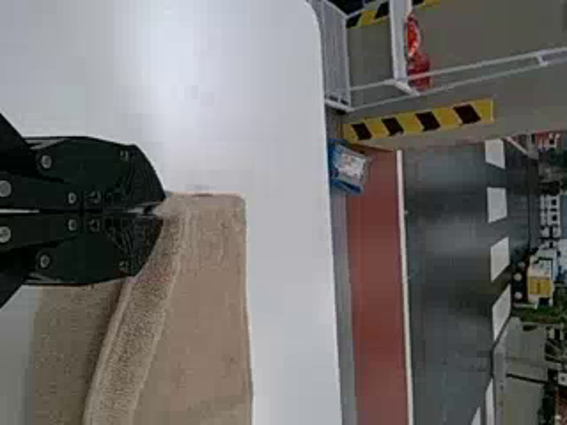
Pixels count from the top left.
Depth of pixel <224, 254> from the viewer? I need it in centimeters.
37.7 centimeters
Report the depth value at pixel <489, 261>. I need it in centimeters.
578.7 centimeters
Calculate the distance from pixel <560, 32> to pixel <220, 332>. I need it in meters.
1.925 meters
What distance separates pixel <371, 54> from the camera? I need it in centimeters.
209.7 centimeters
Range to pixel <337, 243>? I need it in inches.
85.5 inches
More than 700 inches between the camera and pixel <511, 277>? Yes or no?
No
